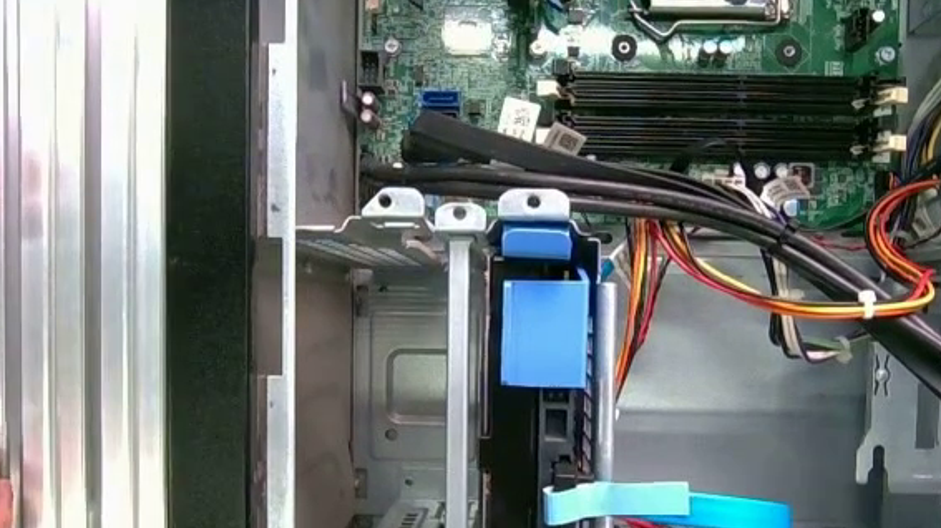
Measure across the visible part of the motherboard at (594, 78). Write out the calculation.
True span ≈ 24.0 cm
Edge pixels: (360, 78), (897, 78)
Span in the image = 897 - 360 = 537 px
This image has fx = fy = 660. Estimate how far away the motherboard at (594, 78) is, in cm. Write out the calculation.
Depth = focal length × true span / span in the image = 660 × 24.0 / 537 = 29.5 cm
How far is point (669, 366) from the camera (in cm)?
31.6
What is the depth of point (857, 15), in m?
0.28
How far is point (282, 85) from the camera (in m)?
0.15
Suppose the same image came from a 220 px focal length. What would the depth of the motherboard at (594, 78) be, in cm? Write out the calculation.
Depth = focal length × true span / span in the image = 220 × 24.0 / 537 = 9.8 cm
